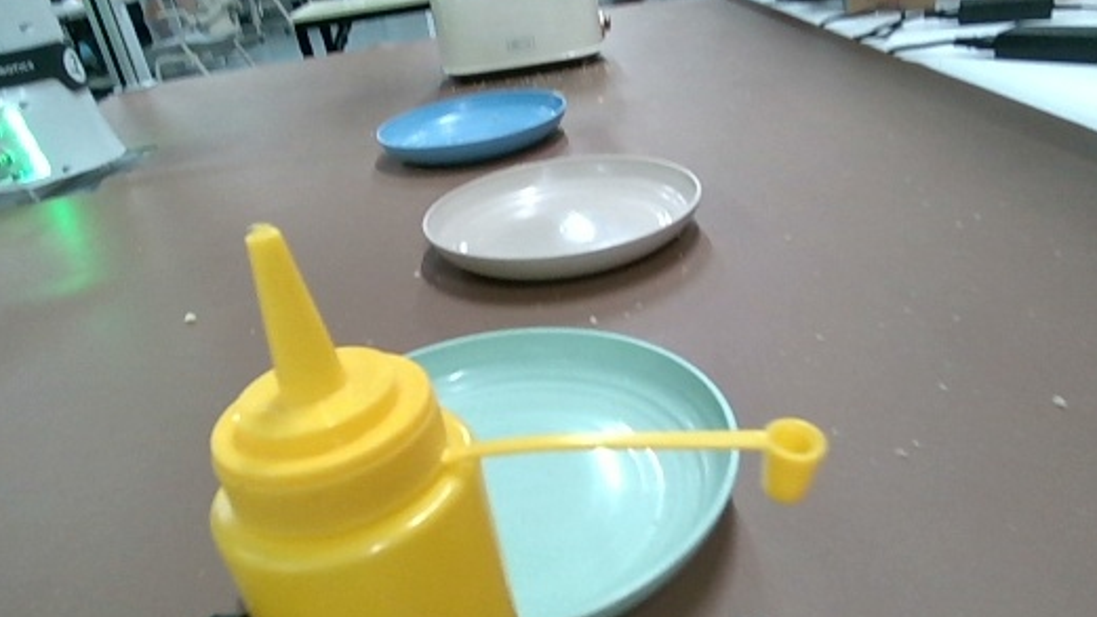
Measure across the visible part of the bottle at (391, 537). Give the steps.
Actual size ≈ 4.3 cm
Opposite edges: (229, 568), (492, 519)
Size in pixels = √((492 - 229)² + (568 - 519)²) = 268 px
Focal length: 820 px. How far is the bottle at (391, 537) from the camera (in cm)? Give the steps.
Depth = focal length · actual size / size in pixels = 820 · 4.3 / 268 = 13.2 cm
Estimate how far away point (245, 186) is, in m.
0.83
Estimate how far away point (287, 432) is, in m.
0.12
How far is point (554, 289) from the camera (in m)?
0.52
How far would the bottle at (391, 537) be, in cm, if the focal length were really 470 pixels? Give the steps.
Depth = focal length · actual size / size in pixels = 470 · 4.3 / 268 = 7.5 cm
